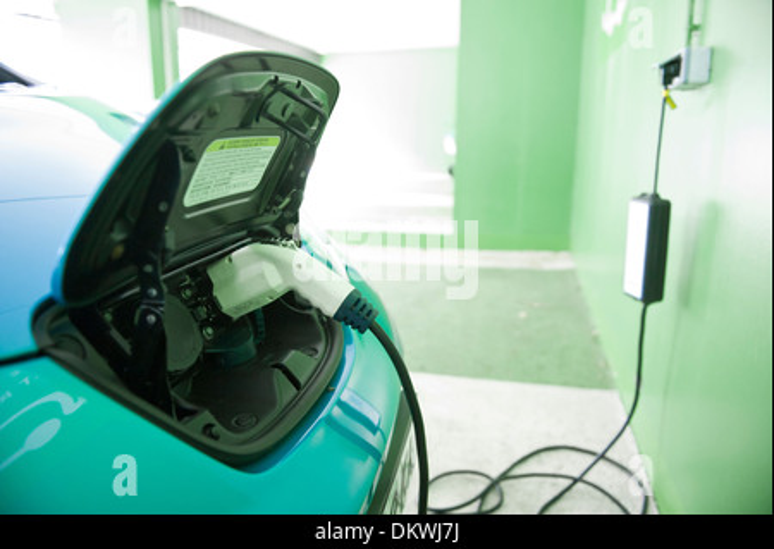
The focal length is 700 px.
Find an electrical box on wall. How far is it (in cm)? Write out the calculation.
Location: (647, 248)
Opposite edges: (644, 302), (651, 195)
Size in the image = sqrt((651 - 644)^2 + (302 - 195)^2) = 107 px
Real size ≈ 25.0 cm
Depth = focal length * real size / size in the image = 700 * 25.0 / 107 = 163.6 cm
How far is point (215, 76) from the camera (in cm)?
84.4
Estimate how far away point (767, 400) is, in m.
1.14
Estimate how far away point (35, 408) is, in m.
0.84
